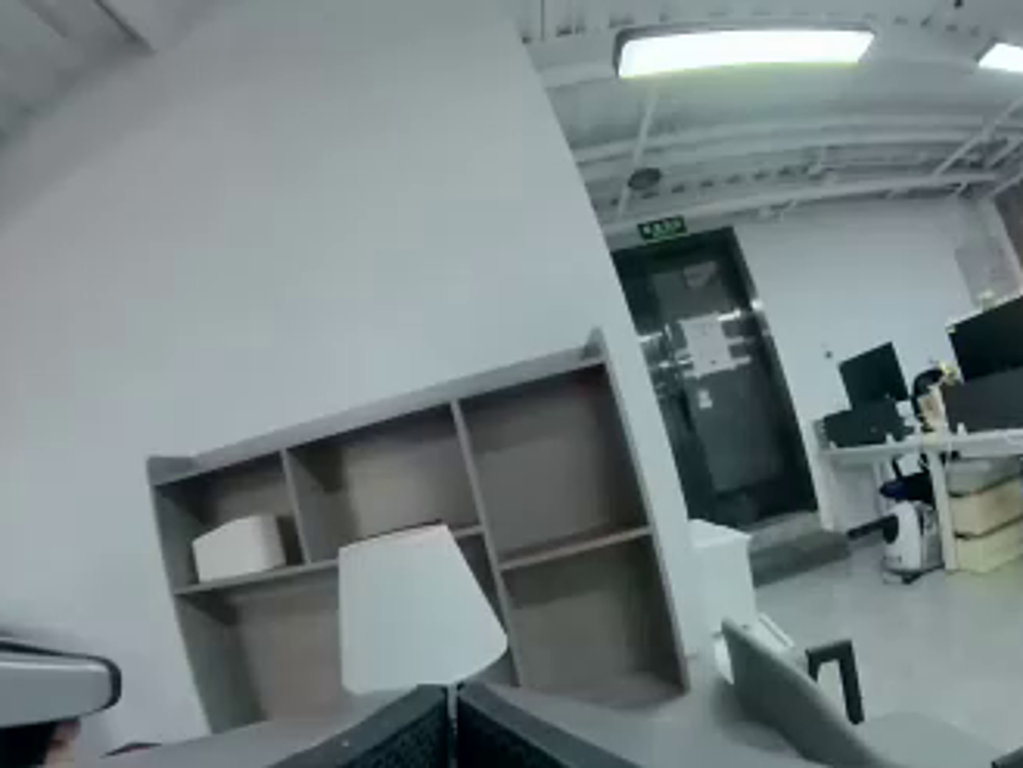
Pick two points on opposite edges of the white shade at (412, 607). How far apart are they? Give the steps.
Actual span ≈ 17.8 cm
Edge pixels: (341, 617), (486, 598)
Apparent span = √((486 − 341)² + (617 − 598)²) = 146 px
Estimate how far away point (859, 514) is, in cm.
287.9
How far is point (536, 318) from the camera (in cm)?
88.3
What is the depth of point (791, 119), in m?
2.198
